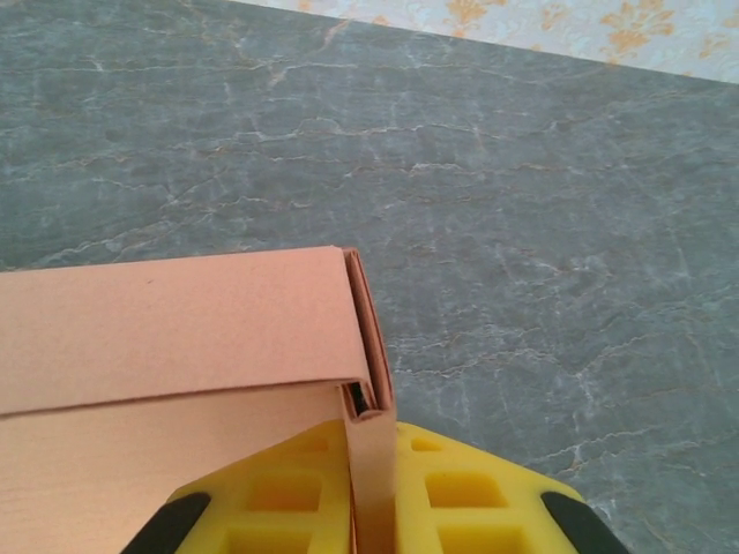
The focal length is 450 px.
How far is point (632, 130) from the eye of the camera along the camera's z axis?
377 mm

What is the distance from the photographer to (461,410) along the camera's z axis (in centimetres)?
26.7

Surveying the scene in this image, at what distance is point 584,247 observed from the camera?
1.060 ft

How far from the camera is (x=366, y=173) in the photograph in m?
0.332

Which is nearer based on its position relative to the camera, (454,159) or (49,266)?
(49,266)

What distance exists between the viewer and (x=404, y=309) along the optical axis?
0.290m

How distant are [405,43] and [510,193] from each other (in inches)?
6.75

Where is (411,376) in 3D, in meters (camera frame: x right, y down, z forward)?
(0.023, 0.062, 0.272)

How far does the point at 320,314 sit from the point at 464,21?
1.325ft

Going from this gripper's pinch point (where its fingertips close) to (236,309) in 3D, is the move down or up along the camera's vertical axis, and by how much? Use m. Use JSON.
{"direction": "up", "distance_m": 0.029}

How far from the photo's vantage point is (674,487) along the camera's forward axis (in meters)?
0.260

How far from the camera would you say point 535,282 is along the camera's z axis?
30.8cm

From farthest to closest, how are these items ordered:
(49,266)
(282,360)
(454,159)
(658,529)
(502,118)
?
(502,118) → (454,159) → (49,266) → (658,529) → (282,360)

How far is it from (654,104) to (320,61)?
29.3 centimetres

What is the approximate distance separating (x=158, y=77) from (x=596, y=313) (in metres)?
0.371

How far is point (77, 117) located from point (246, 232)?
16.2cm

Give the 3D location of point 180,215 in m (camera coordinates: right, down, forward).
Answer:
(-0.131, -0.039, 0.304)

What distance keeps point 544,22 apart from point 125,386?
0.439m

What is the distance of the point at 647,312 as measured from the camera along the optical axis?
0.306 metres

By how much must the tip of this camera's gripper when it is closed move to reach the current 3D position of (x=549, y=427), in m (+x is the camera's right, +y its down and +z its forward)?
(0.104, 0.057, 0.174)

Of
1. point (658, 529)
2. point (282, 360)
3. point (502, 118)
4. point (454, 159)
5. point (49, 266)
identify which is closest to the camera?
point (282, 360)

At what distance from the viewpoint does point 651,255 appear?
32.6 cm

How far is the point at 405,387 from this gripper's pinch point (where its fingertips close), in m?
0.180

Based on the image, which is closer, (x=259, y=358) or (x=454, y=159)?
(x=259, y=358)

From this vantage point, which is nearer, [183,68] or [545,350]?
[545,350]

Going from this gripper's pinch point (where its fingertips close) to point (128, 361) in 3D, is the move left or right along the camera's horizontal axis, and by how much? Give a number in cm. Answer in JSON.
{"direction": "left", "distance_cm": 3.8}

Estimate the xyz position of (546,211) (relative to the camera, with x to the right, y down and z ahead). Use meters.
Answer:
(0.128, -0.045, 0.333)
